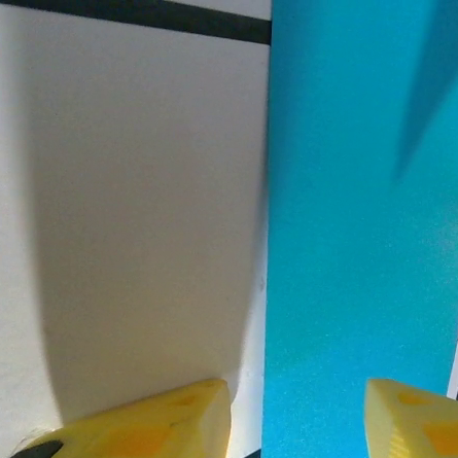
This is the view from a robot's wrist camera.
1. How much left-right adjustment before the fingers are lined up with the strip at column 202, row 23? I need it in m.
left by 0.015 m
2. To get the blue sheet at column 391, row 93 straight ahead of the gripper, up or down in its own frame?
up
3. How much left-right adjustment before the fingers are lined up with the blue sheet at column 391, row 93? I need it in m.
right by 0.023 m
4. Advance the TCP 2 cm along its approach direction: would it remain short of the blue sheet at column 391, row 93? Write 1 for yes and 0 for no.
1
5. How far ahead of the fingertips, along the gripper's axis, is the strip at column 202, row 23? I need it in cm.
0.6 cm
